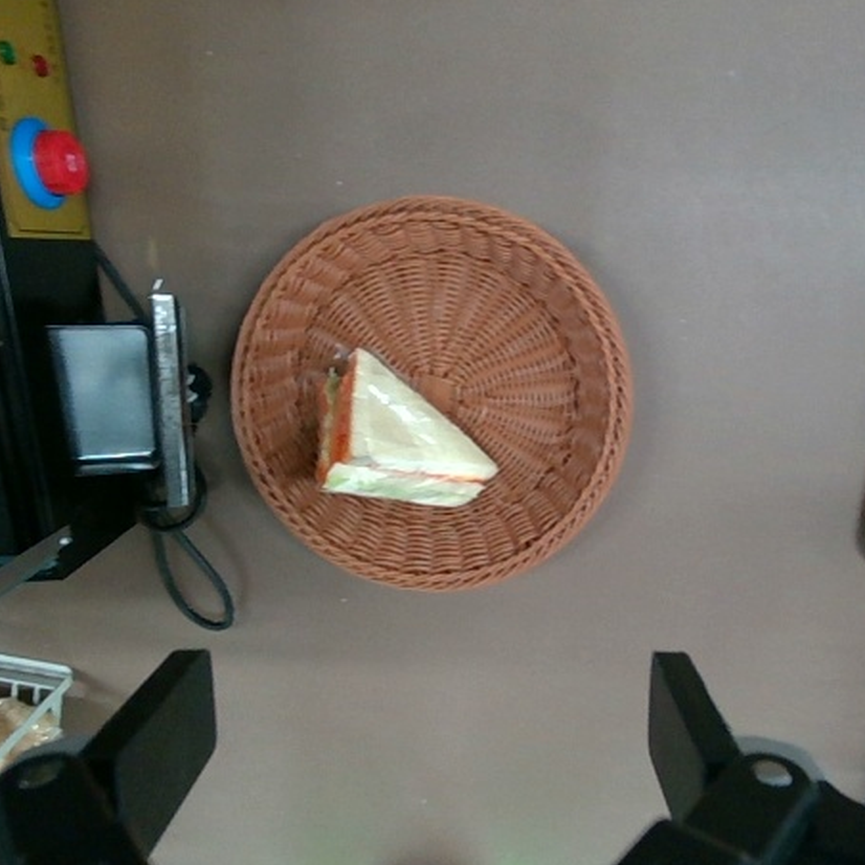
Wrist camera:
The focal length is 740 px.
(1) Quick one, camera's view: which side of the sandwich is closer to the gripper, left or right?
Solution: Right
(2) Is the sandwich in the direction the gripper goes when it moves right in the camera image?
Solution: No
